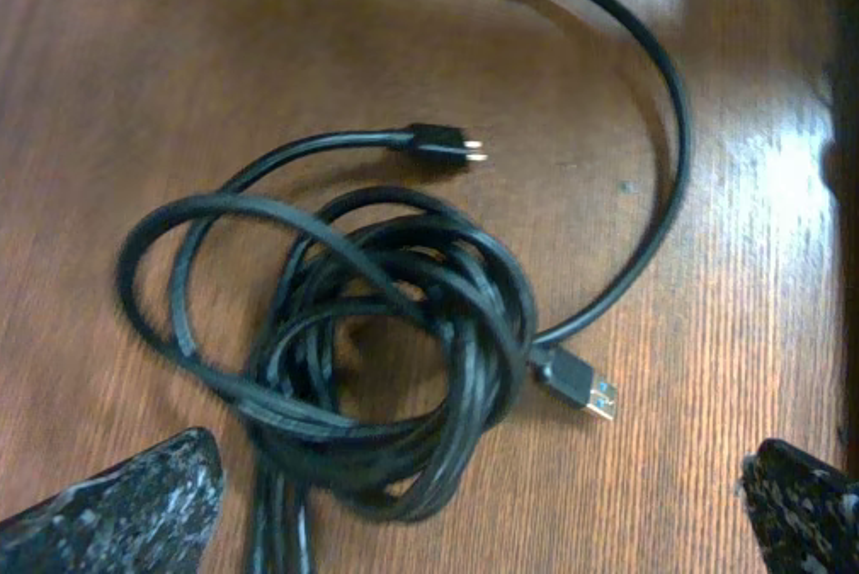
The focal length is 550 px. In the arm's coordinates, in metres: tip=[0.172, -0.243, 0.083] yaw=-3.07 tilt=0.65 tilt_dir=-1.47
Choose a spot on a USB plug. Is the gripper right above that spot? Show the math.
USB plug: at (568, 377)
Going straight down, the gripper lands at: (496, 429)
Offset right in the picture ≈ 0.023 m
Offset up in the picture ≈ 0.014 m
Picture right, in the arm's axes = (cos(yaw), sin(yaw)) = (cos(-3.07), sin(-3.07)) = (-0.997, -0.072)
Picture up, in the arm's axes = (-sin(yaw), cos(yaw)) = (0.072, -0.997)
Move = offset right · picture right + offset up · picture up = 0.023 · (-0.997, -0.072) + 0.014 · (0.072, -0.997) = (-0.022, -0.016) m
Target = tip + move = (0.172, -0.243) + (-0.022, -0.016) = (0.150, -0.259) m
Distance to move = √((-0.022)² + (-0.016)²) = 0.027 m
Lined up (within 0.02 m)? 0.027 ≥ 0.02, so no
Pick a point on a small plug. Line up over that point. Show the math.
Small plug: at (439, 145)
Going straight down, the gripper lands at: (496, 429)
Offset right in the picture ≈ -0.022 m
Offset up in the picture ≈ 0.095 m
Picture right, in the arm's axes = (cos(yaw), sin(yaw)) = (cos(-3.07), sin(-3.07)) = (-0.997, -0.072)
Picture up, in the arm's axes = (-sin(yaw), cos(yaw)) = (0.072, -0.997)
Move = offset right · picture right + offset up · picture up = -0.022 · (-0.997, -0.072) + 0.095 · (0.072, -0.997) = (0.029, -0.093) m
Target = tip + move = (0.172, -0.243) + (0.029, -0.093) = (0.201, -0.336) m
Distance to move = √(0.029² + (-0.093)²) = 0.097 m
Lined up already (within 0.02 m)? 0.097 ≥ 0.02, so no
